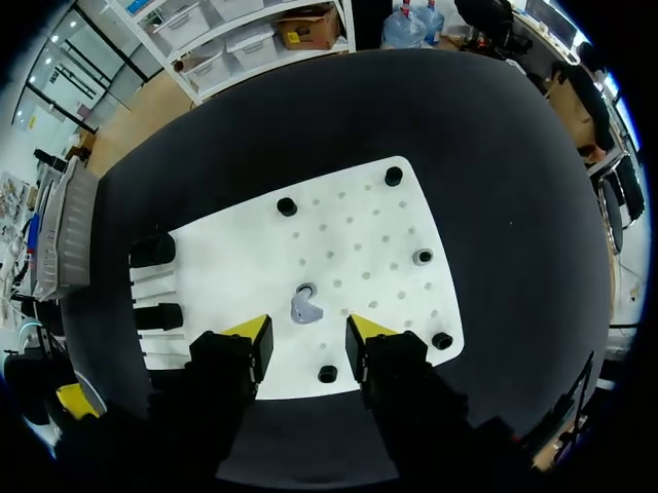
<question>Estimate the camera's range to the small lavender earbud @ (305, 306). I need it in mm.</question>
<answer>Approximately 113 millimetres.</answer>
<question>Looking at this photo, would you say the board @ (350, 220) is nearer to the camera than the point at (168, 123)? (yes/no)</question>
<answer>Yes.</answer>
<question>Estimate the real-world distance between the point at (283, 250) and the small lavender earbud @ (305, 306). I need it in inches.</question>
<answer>Approximately 2.0 inches.</answer>
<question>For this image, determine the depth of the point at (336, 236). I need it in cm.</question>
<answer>Approximately 14.9 centimetres.</answer>
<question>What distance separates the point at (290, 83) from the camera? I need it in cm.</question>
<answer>Approximately 19.9 centimetres.</answer>
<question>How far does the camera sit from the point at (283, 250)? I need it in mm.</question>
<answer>Approximately 153 millimetres.</answer>
